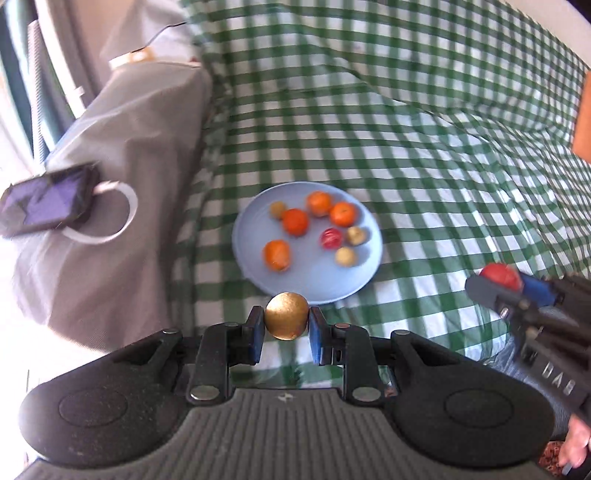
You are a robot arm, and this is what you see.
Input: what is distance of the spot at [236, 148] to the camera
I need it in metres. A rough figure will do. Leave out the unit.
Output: 0.48
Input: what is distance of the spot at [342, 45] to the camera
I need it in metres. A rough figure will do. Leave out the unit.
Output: 0.50
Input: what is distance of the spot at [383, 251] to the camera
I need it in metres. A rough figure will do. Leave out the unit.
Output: 0.37
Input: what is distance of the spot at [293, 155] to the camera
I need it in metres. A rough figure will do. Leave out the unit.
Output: 0.48
